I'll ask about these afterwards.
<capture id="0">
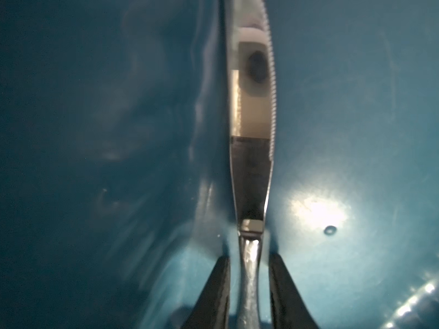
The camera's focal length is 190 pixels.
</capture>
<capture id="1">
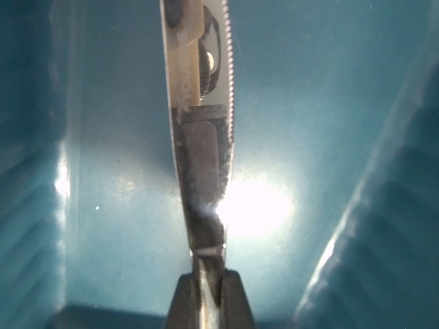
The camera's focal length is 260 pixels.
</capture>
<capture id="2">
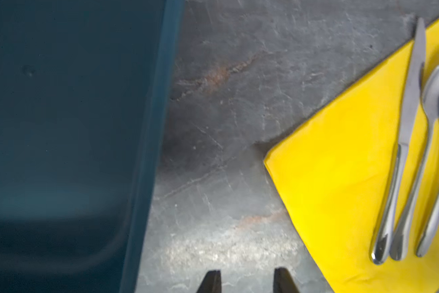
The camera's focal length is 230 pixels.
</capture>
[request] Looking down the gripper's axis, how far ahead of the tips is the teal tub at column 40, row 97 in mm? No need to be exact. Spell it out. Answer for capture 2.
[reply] seventy-one millimetres
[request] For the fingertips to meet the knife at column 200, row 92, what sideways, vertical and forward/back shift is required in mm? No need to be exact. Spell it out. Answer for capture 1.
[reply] zero millimetres to the right, sixty-eight millimetres up and two millimetres forward
